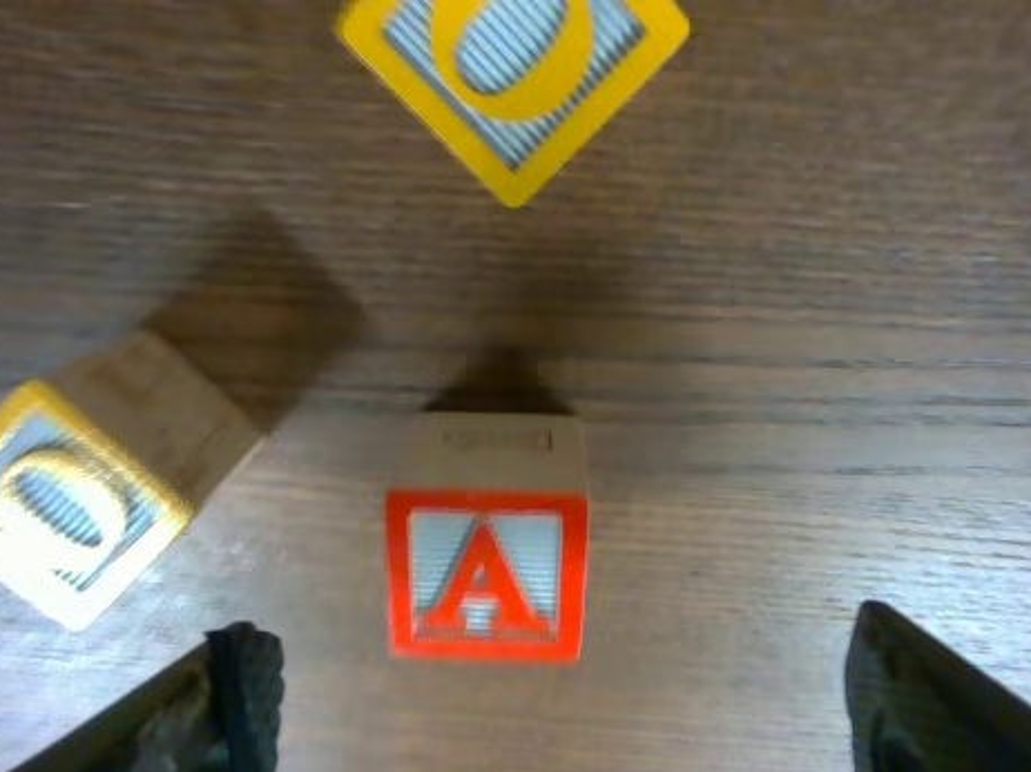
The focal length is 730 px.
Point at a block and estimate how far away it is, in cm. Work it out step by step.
Location: (79, 483)
Opposite edges: (6, 398), (169, 540)
Size in the image = √((169 − 6)² + (540 − 398)²) = 216 px
True size ≈ 3.0 cm
Distance = focal length × true size / size in the image = 730 × 3.0 / 216 = 10.1 cm
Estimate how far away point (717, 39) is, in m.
0.111
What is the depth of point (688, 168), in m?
0.117
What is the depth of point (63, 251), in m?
0.124
